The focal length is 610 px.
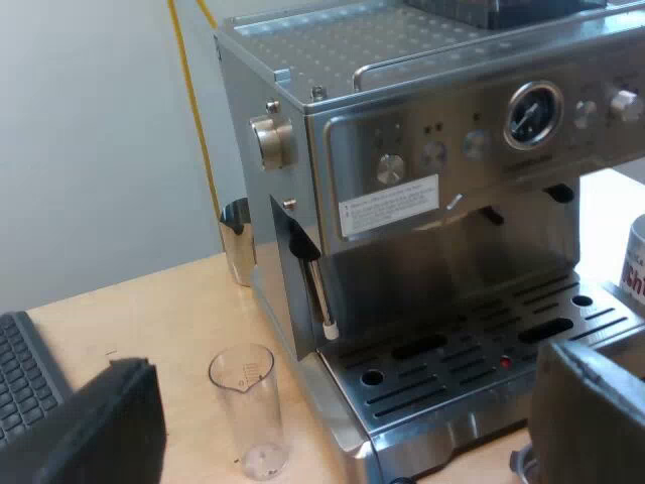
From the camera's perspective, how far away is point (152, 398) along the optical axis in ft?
0.373

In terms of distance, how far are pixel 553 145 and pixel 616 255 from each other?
38.7 centimetres

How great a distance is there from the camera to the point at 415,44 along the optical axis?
42.1 centimetres

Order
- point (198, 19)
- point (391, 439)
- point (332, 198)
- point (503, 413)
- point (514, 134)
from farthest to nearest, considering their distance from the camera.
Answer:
point (198, 19), point (503, 413), point (391, 439), point (514, 134), point (332, 198)

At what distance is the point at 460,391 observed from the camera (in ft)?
1.671

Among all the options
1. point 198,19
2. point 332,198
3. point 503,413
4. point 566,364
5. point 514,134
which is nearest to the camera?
point 566,364

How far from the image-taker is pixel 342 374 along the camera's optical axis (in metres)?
0.539

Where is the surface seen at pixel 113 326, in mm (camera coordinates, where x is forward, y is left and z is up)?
(731, 258, -82)

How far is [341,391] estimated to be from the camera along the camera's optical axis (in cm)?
52.5

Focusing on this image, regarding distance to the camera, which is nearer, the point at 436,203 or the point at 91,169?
the point at 436,203

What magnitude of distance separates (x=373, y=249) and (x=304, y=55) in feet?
0.609

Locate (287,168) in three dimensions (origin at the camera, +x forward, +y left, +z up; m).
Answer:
(0.413, 0.029, 0.060)

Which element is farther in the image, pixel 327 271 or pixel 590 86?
pixel 327 271

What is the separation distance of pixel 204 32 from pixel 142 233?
362mm

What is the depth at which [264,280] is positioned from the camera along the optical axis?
623mm

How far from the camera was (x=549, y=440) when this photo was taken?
113 mm

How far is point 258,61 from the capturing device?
41.3cm

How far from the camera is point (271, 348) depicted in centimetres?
66.7

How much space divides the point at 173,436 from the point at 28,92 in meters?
0.618

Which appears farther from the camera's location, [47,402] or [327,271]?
[47,402]

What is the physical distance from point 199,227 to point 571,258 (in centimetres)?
71.1

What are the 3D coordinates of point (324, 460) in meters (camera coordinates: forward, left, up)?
(0.535, 0.006, -0.177)

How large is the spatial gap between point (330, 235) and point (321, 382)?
0.650ft
